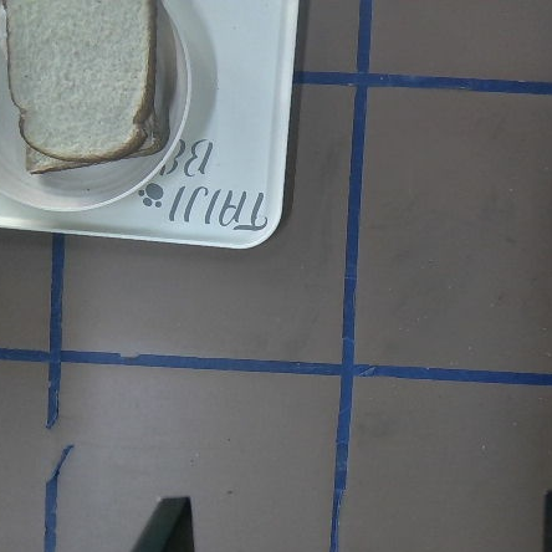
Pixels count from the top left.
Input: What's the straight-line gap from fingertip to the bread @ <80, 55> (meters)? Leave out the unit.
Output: 0.399
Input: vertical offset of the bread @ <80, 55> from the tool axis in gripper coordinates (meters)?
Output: up: 0.211
